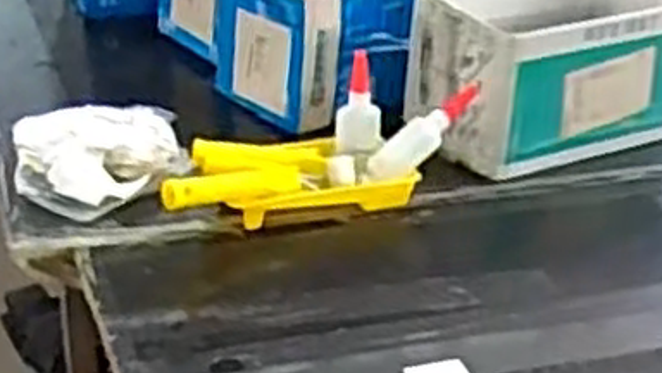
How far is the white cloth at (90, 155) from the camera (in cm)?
115.5
